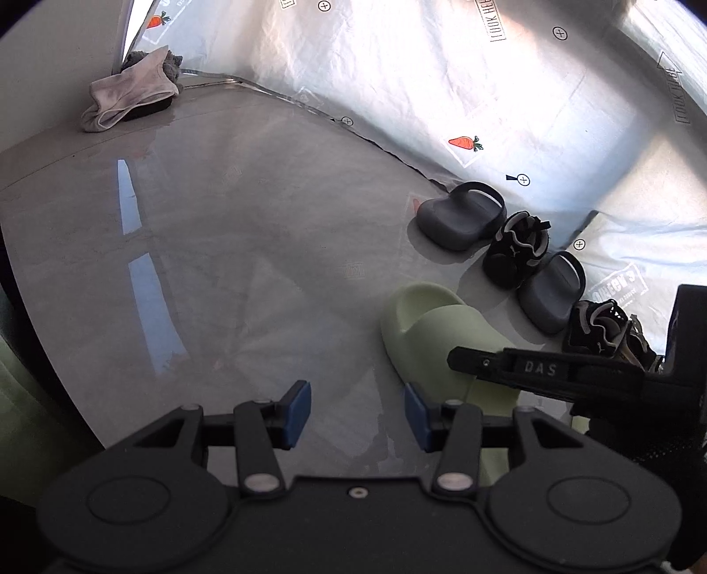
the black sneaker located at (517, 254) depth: 424 mm
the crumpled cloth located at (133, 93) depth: 383 mm
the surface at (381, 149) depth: 632 mm
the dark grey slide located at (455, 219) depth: 481 mm
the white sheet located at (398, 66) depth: 557 mm
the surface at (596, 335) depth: 378 mm
